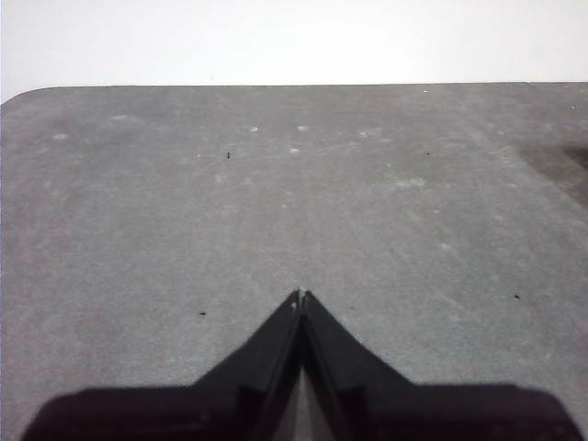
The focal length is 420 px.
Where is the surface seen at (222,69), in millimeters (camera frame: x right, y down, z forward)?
(-127, -246, 679)

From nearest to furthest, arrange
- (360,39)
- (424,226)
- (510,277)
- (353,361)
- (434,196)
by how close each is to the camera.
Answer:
(353,361), (510,277), (424,226), (434,196), (360,39)

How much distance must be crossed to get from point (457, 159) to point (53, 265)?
1.344ft

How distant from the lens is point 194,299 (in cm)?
28.5

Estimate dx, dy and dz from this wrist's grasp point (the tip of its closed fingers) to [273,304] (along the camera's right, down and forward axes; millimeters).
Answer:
(-19, 30, 150)

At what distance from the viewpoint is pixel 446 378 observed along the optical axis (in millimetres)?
237

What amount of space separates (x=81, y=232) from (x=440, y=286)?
0.287m

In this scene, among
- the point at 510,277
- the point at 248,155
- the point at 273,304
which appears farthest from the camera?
the point at 248,155

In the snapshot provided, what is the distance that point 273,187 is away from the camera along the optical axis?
41.6cm

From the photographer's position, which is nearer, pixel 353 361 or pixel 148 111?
pixel 353 361

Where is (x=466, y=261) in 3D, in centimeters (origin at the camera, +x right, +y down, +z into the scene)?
(12.8, 3.1, 32.5)

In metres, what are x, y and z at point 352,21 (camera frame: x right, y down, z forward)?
(0.080, -0.312, 0.655)

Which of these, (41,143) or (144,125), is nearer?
(41,143)

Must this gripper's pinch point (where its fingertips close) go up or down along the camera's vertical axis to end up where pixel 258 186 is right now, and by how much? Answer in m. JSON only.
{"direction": "up", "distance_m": 0.062}

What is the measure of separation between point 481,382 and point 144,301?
8.49 inches

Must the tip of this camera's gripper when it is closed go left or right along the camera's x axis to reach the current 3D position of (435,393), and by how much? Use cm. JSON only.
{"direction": "right", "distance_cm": 1.8}

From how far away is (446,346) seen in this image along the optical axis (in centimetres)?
25.6

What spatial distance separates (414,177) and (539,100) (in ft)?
1.202

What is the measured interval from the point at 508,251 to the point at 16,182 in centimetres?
45.9

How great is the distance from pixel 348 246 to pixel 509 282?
0.394 ft

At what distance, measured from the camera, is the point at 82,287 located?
11.55 inches

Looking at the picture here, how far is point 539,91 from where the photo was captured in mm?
695

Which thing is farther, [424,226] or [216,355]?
[424,226]

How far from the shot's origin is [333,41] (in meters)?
0.669

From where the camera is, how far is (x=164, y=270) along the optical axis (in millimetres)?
309

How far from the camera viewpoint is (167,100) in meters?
0.629

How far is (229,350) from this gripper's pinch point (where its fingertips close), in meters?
0.136
